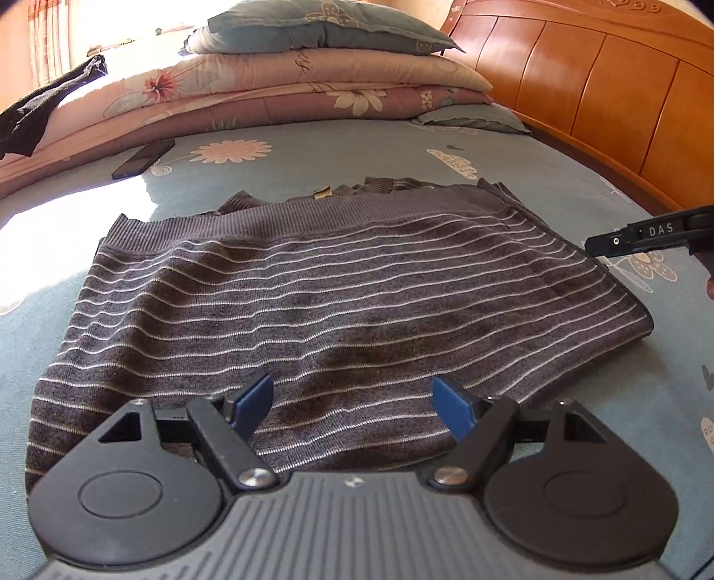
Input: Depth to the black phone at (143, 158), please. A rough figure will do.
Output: 50 centimeters
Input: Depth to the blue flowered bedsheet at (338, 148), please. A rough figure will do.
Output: 55 centimeters
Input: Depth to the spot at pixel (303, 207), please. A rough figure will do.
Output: 34 centimeters
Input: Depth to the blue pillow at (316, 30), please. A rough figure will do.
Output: 56 centimeters
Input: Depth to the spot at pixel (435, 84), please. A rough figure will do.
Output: 78 centimeters
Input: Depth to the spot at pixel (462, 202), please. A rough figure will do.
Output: 38 centimeters
